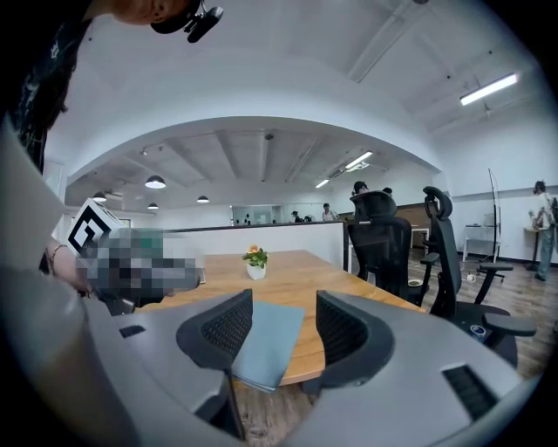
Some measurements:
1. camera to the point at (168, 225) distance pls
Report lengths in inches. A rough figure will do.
~199 in
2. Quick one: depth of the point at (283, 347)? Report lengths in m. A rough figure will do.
~0.20 m
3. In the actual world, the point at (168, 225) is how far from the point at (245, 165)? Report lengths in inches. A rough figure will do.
~179 in
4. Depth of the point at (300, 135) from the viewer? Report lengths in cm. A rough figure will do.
~333 cm
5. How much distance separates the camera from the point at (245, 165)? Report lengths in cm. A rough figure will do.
~490 cm
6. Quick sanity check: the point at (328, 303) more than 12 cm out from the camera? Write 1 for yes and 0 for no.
0
